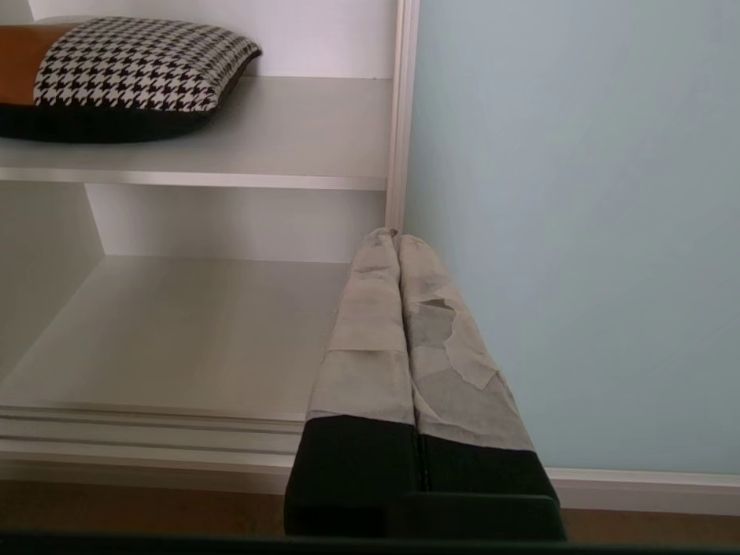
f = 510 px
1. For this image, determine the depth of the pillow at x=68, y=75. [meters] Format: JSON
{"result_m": 0.612}
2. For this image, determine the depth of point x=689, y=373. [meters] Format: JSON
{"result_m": 0.676}
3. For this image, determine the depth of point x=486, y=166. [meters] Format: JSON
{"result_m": 0.517}
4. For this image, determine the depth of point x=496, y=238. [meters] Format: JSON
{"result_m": 0.564}
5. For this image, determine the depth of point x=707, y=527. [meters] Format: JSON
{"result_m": 0.830}
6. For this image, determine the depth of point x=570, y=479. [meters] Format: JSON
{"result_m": 0.792}
